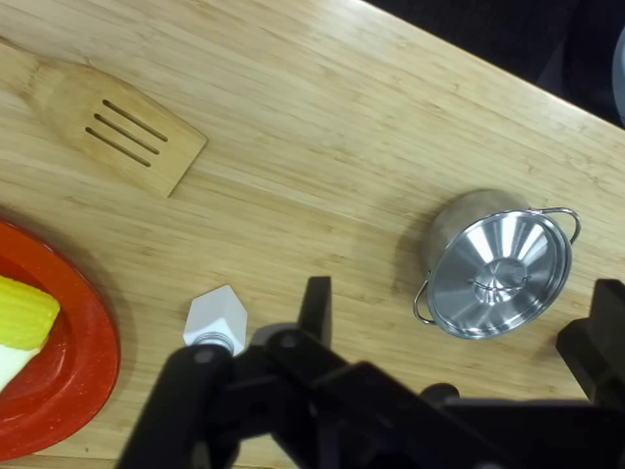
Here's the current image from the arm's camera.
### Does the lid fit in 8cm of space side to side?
no

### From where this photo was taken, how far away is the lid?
39.0cm

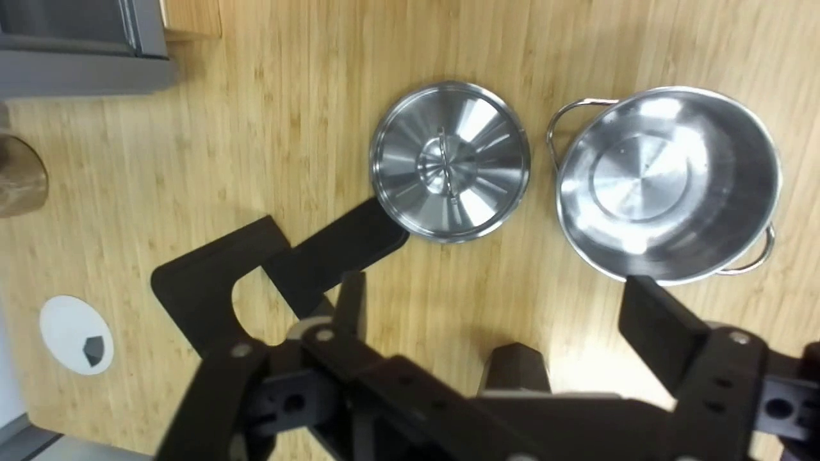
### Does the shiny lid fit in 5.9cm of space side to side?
no

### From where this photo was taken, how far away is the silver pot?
31.9cm

